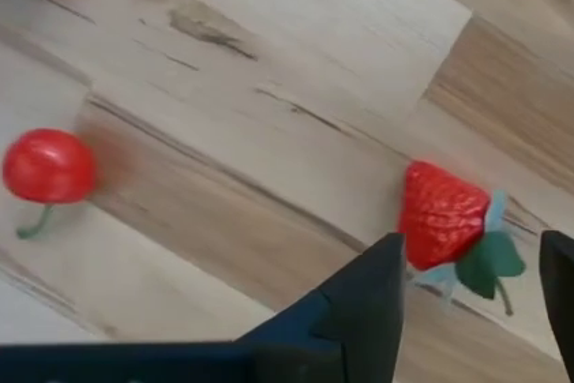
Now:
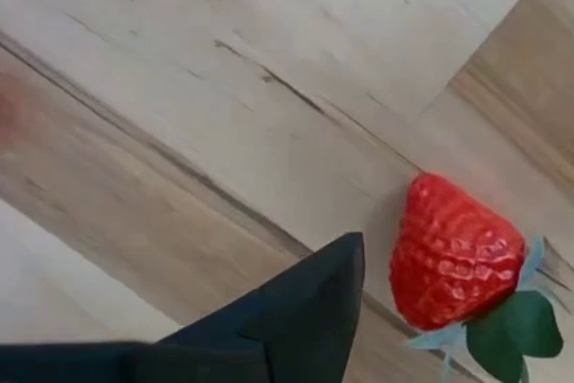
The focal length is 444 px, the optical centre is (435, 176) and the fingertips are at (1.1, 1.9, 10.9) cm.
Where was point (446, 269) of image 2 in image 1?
[432, 221]
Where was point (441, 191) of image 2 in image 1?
[426, 172]
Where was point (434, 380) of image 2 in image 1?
[442, 317]
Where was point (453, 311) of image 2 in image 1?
[441, 250]
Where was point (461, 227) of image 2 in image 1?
[441, 193]
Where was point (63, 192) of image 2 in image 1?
[166, 213]
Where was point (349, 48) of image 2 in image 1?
[350, 81]
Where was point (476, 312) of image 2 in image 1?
[458, 250]
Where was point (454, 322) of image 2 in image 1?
[444, 259]
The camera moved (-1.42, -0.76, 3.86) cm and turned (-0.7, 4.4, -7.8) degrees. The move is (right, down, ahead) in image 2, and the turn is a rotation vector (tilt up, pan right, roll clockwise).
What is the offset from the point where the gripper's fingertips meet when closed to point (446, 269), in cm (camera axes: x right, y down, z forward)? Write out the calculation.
Same point in image 1: (432, 221)
Lens distortion: small
With the camera's turn undone = (432, 221) rotated by (0.7, -4.4, 7.8) degrees = (392, 213)
Disparity in y = 213 − 269 = -56 px
Pixels from centre = 213 − 176 = 37 px
Depth = (focal length × move down − pixels from centre × move ahead) / disparity = (444 × (-0.76) − 37 × 3.86) / (-56) = (-337.44 − 142.82) / (-56) = -480.26 / (-56) = 8.6 cm
Right of the camera = (x − centre x) × depth / focal length = (446 − 435) × 8.6 / 444 = 0.2 cm
Down from the camera = (y − centre y) × depth / focal length = (269 − 176) × 8.6 / 444 = 1.8 cm
Offset = (right, down, depth) − fingertips = (0.2, 1.8, 8.6) − (1.1, 1.9, 10.9) = (-0.9, -0.1, -2.3) cm
Between the fingers? yes
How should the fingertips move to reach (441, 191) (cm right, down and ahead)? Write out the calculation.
Same point in image 1: (426, 172)
Lens distortion: small
With the camera's turn undone = (426, 172) rotated by (0.7, -4.4, 7.8) degrees = (393, 163)
Disparity in x = 393 − 441 = -48 px
Pixels from centre = 393 − 435 = -42 px
Depth = (focal length × move right − pixels from centre × move ahead) / disparity = (444 × (-1.42) − (-42) × 3.86) / (-48) = (-630.48 − (-162.12)) / (-48) = -468.36 / (-48) = 9.8 cm
Right of the camera = (x − centre x) × depth / focal length = (441 − 435) × 9.8 / 444 = 0.1 cm
Down from the camera = (y − centre y) × depth / focal length = (191 − 176) × 9.8 / 444 = 0.3 cm
Offset = (right, down, depth) − fingertips = (0.1, 0.3, 9.8) − (1.1, 1.9, 10.9) = (-1.0, -1.6, -1.1) cm
Between the fingers? no
